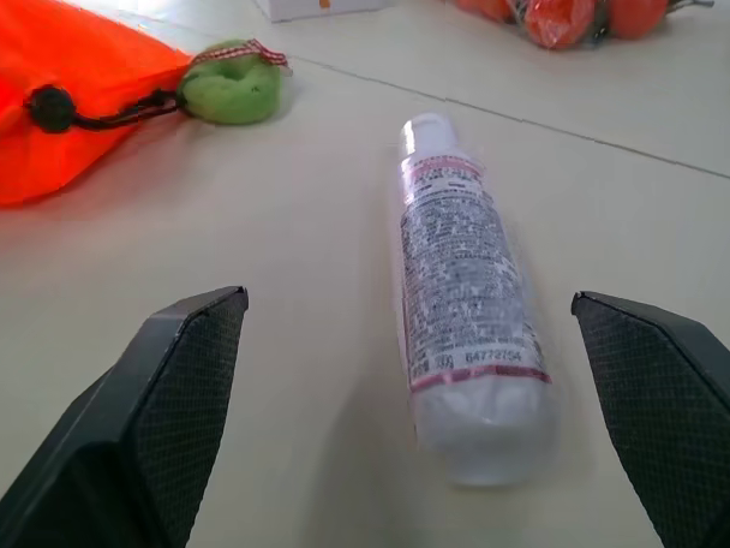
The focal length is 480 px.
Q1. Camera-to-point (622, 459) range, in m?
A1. 0.081 meters.

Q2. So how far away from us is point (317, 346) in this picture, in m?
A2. 0.146 meters.

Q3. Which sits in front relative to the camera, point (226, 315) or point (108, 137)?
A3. Point (226, 315).

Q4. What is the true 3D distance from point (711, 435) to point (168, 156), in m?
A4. 0.239 meters.

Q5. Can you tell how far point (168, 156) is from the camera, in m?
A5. 0.236 meters.

